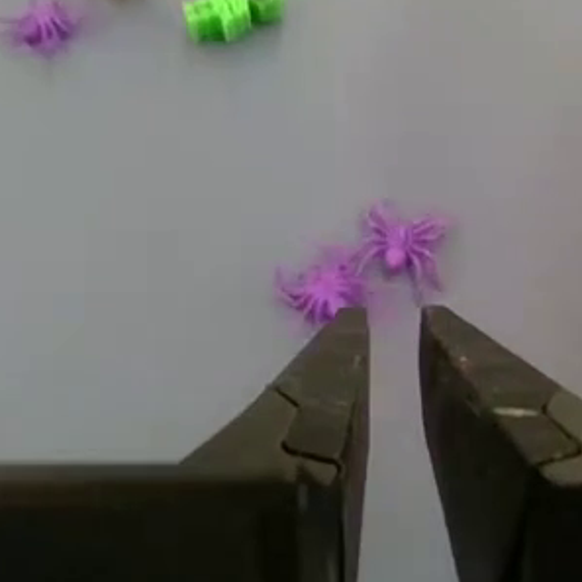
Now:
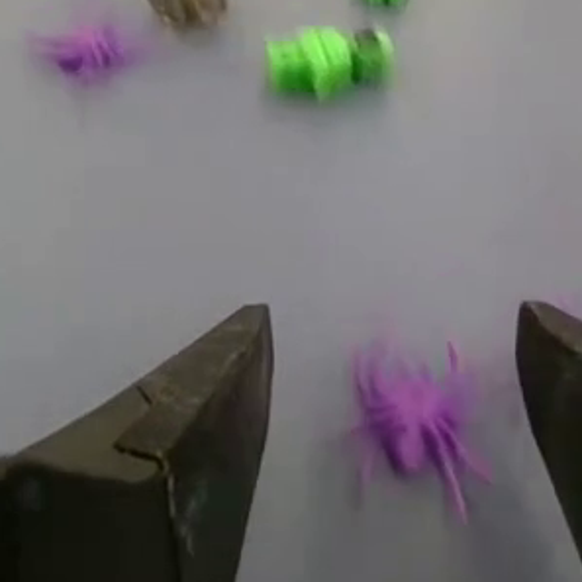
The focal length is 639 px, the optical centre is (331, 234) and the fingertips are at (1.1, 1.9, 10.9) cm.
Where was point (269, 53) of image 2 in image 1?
[185, 11]
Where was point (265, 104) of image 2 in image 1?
[189, 54]
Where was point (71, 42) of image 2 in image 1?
[29, 19]
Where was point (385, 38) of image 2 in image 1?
out of view
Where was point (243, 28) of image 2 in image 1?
out of view
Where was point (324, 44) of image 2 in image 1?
out of view
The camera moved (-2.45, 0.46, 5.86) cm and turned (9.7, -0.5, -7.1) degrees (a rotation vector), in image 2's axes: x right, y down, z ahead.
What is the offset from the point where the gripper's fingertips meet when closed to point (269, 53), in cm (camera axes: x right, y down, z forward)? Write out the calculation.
Match in image 1: (185, 11)
Lens distortion: small
Without the rotation = (185, 11) rotated by (-9.7, 0.5, 7.1) degrees = (218, 112)
Disparity in y = 112 − 53 = 59 px
Pixels from centre = 112 − 234 = -122 px
Depth = (focal length × move down − pixels from centre × move ahead) / disparity = (639 × 0.46 − (-122) × 5.86) / 59 = (293.94 − (-714.92)) / 59 = 1008.86 / 59 = 17.1 cm
Right of the camera = (x − centre x) × depth / focal length = (269 − 331) × 17.1 / 639 = -1.7 cm
Down from the camera = (y − centre y) × depth / focal length = (53 − 234) × 17.1 / 639 = -4.8 cm
From the fingertips = (right, down, depth) − fingertips = (-1.7, -4.8, 17.1) − (1.1, 1.9, 10.9) = (-2.8, -6.7, 6.2) cm
Between the fingers? no
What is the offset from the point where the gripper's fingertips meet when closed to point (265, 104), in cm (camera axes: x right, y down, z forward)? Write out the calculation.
Match in image 1: (189, 54)
Lens distortion: small
Without the rotation = (189, 54) rotated by (-9.7, 0.5, 7.1) degrees = (216, 151)
Disparity in x = 216 − 265 = -49 px
Pixels from centre = 216 − 331 = -115 px
Depth = (focal length × move right − pixels from centre × move ahead) / disparity = (639 × (-2.45) − (-115) × 5.86) / (-49) = (-1565.55 − (-673.9)) / (-49) = -891.65 / (-49) = 18.2 cm
Right of the camera = (x − centre x) × depth / focal length = (265 − 331) × 18.2 / 639 = -1.9 cm
Down from the camera = (y − centre y) × depth / focal length = (104 − 234) × 18.2 / 639 = -3.7 cm
From the fingertips = (right, down, depth) − fingertips = (-1.9, -3.7, 18.2) − (1.1, 1.9, 10.9) = (-3.0, -5.6, 7.3) cm
Between the fingers? no
